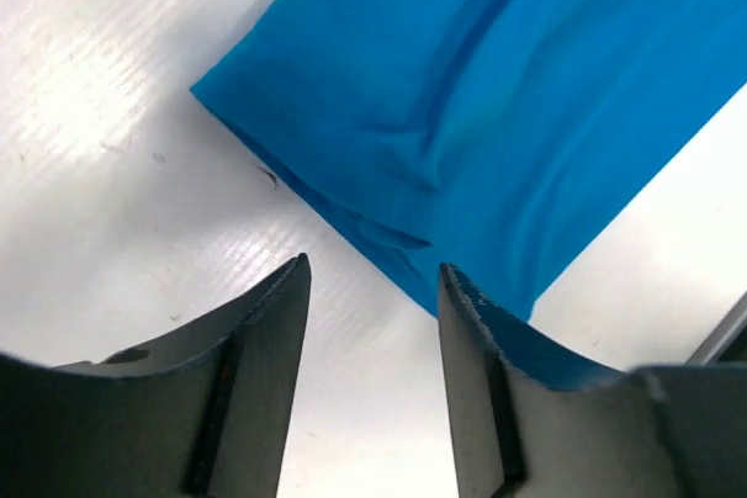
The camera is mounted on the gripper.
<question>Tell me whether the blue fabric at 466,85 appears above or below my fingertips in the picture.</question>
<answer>Above.</answer>
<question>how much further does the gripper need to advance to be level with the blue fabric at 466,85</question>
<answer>9.2 centimeters.</answer>
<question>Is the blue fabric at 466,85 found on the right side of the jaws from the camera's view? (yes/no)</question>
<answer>Yes.</answer>
